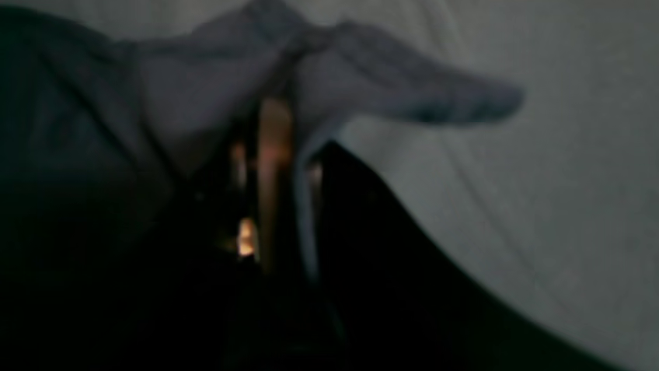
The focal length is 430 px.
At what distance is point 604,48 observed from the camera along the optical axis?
16.5 cm

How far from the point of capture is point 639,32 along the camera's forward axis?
0.533 ft

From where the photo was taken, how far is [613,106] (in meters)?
0.163

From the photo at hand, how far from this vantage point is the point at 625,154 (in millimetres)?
161

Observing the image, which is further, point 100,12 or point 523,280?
point 100,12

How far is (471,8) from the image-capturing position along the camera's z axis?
0.177 metres

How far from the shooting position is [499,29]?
0.174 metres

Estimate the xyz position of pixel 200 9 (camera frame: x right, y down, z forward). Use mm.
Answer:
(-69, -94, 215)

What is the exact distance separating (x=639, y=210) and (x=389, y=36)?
112 mm

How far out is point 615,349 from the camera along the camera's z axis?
15.7 cm

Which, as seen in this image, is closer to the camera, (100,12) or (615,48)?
(615,48)

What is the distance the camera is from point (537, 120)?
169mm

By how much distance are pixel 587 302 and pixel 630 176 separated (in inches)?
1.83

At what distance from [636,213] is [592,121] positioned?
35mm

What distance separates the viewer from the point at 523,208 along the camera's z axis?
0.167 meters

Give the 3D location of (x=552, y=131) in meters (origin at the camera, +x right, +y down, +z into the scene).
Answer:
(0.082, -0.021, 0.167)

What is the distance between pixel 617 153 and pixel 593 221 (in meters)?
0.026

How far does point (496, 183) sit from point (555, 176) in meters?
0.020

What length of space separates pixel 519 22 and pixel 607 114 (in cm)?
4.7

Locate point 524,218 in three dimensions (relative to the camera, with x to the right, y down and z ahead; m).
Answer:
(0.071, 0.012, 0.167)
